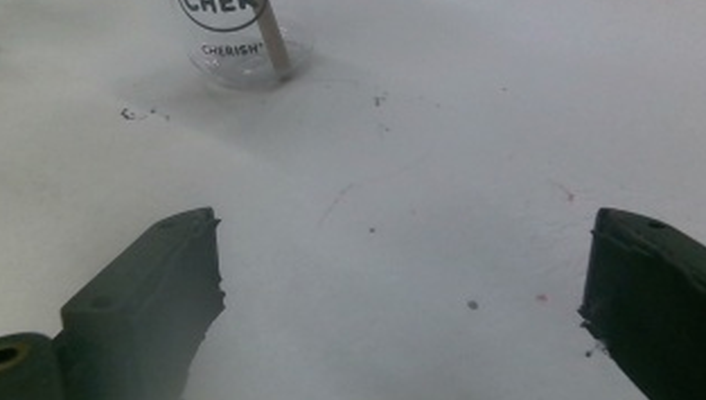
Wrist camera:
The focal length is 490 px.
the cup @ <233, 19> observed depth ... 22.8 centimeters
the surface at <168, 136> observed depth ... 23.7 centimeters
the surface at <402, 376> observed depth ... 14.0 centimeters
